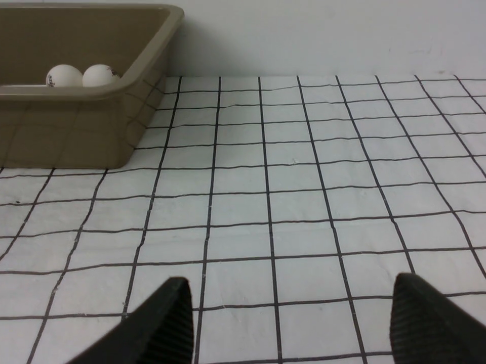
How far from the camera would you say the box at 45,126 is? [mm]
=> about 393 millimeters
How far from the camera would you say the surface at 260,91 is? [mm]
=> about 552 millimeters
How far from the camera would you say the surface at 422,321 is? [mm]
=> about 93 millimeters
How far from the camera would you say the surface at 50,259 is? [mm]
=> about 339 millimeters
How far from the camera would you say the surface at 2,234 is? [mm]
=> about 366 millimeters
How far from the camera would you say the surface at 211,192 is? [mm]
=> about 395 millimeters
